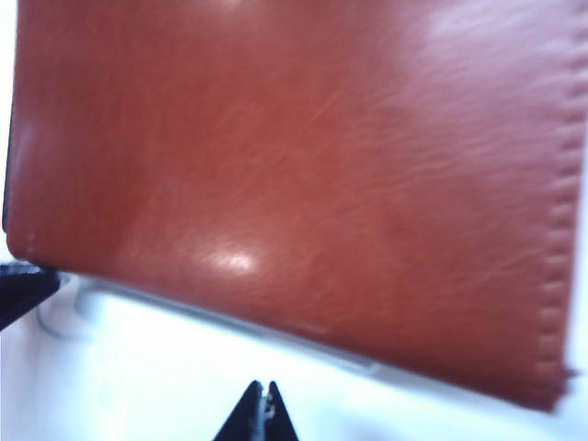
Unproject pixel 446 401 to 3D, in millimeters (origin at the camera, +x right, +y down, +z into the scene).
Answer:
(42, 51, 119)

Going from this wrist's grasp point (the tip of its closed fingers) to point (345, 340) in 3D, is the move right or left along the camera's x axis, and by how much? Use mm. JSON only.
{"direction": "right", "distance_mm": 22}

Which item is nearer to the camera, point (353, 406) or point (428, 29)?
point (428, 29)

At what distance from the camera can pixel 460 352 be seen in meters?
0.10

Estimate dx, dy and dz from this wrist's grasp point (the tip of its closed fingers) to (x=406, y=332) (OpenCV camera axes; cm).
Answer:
(3.6, -0.9, 1.1)

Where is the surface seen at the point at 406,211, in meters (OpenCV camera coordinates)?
(0.027, -0.002, 0.106)

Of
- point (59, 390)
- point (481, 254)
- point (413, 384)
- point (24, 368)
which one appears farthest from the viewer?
point (24, 368)

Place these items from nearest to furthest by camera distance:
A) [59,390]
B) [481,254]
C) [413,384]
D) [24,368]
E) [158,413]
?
[481,254] < [413,384] < [158,413] < [59,390] < [24,368]

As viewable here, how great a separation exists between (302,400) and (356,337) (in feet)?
0.16

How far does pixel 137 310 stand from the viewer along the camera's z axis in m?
0.21

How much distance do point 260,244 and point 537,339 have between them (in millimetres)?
73

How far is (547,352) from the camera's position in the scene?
0.321ft

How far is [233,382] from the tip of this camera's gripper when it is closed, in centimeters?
7.8

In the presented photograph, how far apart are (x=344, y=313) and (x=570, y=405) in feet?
0.19

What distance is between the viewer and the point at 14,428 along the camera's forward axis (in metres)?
0.29

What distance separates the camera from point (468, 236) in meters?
0.10

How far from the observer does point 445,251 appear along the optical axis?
10.3 cm

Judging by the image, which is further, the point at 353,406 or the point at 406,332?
the point at 353,406

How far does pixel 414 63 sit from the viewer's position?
4.09 inches

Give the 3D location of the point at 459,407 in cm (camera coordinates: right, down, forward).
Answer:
(4.5, 5.2, 11.7)

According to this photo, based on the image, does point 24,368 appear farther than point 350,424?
Yes

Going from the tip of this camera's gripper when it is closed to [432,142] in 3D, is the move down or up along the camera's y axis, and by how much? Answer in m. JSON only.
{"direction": "up", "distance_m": 0.056}

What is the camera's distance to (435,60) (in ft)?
0.34

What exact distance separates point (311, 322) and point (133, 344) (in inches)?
5.05

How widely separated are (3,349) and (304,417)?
0.876 feet

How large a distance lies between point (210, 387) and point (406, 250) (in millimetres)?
112

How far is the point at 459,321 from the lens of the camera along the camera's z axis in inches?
4.02
